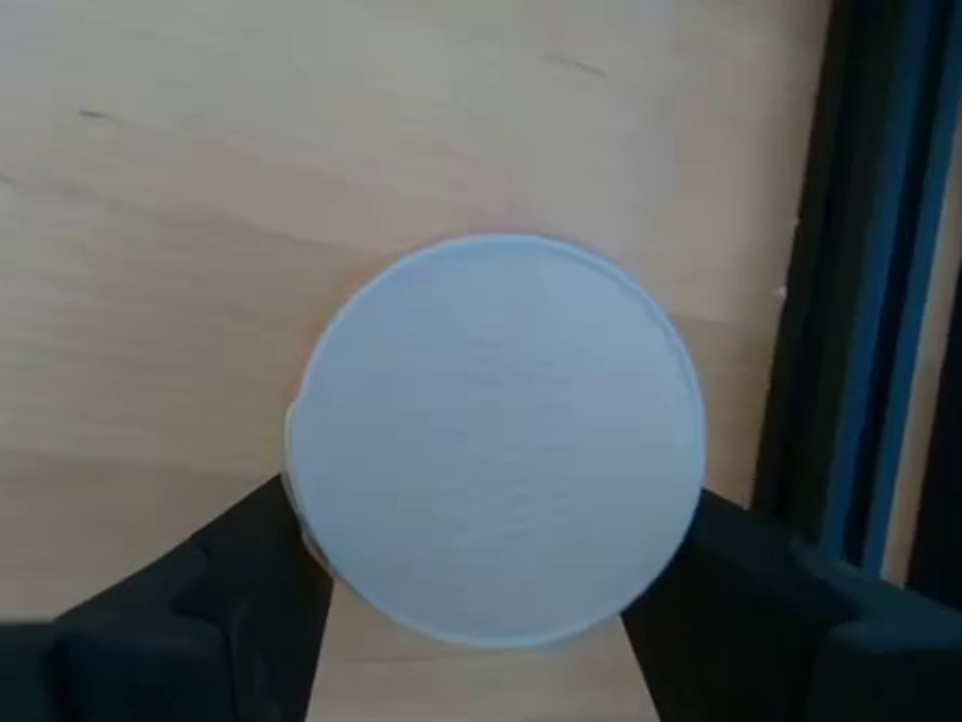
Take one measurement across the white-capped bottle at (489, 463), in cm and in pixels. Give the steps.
True size ≈ 4.4 cm
Edge pixels: (419, 629), (581, 250)
Size in the image = √((581 - 419)² + (629 - 250)²) = 412 px
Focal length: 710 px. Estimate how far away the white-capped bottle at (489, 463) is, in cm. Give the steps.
Depth = focal length · true size / size in the image = 710 · 4.4 / 412 = 7.6 cm
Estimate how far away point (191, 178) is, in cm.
12.8
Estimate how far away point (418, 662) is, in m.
0.144
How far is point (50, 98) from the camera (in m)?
0.120
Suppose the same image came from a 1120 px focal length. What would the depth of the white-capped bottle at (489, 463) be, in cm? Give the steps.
Depth = focal length · true size / size in the image = 1120 · 4.4 / 412 = 12.0 cm
